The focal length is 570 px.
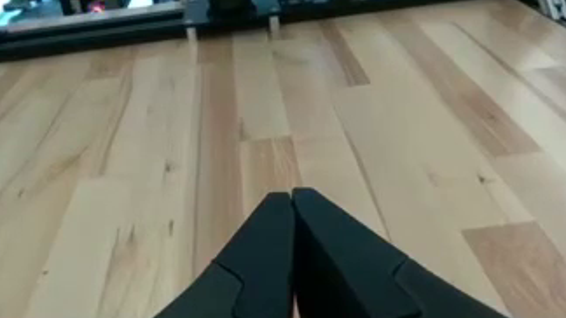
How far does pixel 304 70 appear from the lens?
61.3 centimetres

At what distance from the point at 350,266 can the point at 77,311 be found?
11.67 inches

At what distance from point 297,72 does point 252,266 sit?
0.546 metres

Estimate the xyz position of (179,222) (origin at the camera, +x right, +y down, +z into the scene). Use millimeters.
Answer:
(-74, 44, 398)

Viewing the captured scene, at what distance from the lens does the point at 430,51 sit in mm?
633

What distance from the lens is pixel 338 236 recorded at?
0.085 m

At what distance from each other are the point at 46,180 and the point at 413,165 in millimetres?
296

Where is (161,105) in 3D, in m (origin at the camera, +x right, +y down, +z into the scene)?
(-0.124, -0.054, 0.566)

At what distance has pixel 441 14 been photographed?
73.7 cm

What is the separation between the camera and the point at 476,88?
545 millimetres

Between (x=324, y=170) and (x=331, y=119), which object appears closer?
(x=324, y=170)

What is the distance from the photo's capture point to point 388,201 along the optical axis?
0.405m

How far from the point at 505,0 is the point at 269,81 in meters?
0.374

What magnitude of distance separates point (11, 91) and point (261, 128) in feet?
1.060

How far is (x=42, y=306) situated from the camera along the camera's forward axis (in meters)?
0.336

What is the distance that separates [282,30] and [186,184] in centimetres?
35.7

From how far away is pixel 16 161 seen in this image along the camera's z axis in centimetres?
48.8

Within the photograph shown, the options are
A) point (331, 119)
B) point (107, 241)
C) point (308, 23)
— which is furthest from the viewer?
point (308, 23)

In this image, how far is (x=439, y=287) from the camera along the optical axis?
0.070 m

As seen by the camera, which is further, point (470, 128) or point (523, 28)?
point (523, 28)

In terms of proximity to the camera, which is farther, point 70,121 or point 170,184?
point 70,121

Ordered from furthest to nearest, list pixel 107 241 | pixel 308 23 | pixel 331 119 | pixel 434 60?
pixel 308 23
pixel 434 60
pixel 331 119
pixel 107 241

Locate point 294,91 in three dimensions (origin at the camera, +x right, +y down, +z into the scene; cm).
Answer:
(1.0, -6.8, 57.0)
